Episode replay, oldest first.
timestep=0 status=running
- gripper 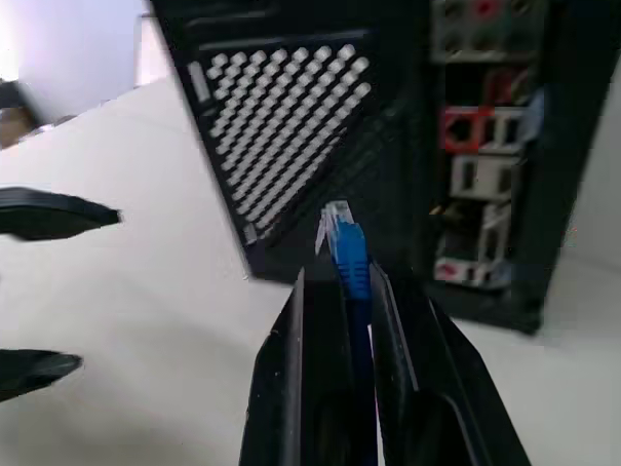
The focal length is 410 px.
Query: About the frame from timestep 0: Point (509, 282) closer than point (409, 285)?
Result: no
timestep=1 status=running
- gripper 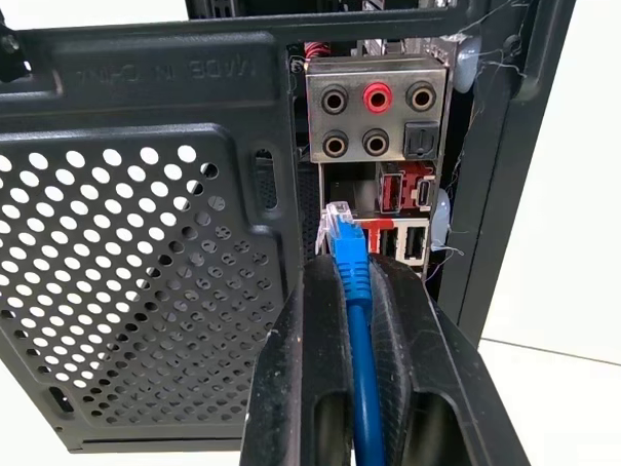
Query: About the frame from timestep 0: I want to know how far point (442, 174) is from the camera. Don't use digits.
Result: eighteen centimetres
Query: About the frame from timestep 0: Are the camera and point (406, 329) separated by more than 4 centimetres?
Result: yes
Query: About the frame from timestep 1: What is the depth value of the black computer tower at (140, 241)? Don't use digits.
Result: thirteen centimetres
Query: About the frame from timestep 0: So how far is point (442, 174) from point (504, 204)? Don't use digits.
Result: three centimetres
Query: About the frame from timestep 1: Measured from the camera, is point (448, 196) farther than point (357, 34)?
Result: yes
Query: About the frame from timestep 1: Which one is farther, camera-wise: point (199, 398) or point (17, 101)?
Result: point (199, 398)
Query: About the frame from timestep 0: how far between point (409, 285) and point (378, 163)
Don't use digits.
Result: thirteen centimetres
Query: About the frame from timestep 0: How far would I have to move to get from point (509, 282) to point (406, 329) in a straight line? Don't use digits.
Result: seventeen centimetres
